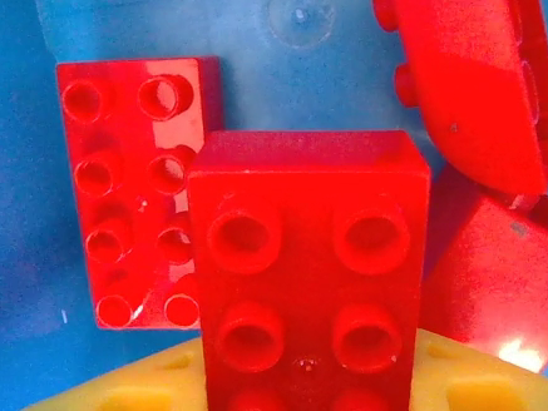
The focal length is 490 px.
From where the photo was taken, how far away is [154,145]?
10.8 centimetres

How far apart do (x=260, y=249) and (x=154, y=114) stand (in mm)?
55

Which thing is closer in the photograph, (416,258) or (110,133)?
(416,258)

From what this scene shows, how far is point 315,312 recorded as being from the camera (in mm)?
65

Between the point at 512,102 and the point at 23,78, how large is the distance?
0.11m

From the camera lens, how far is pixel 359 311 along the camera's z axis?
0.06 meters

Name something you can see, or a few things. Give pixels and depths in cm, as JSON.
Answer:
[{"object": "red lego", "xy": [306, 287], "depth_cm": 6.4}]

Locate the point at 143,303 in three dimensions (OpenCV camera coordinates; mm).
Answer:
(-31, 23, 120)

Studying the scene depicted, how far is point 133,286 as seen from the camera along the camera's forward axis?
118mm

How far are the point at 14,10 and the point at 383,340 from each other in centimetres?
11.1

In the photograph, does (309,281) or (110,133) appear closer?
(309,281)

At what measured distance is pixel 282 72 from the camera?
119 mm

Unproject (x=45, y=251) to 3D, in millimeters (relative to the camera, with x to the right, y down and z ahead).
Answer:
(-56, 11, 125)

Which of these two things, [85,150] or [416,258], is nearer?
[416,258]

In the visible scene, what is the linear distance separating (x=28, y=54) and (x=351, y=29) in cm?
7.9

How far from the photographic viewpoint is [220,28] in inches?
4.61

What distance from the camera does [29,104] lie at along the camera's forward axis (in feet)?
0.40

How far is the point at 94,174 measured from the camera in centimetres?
11.1
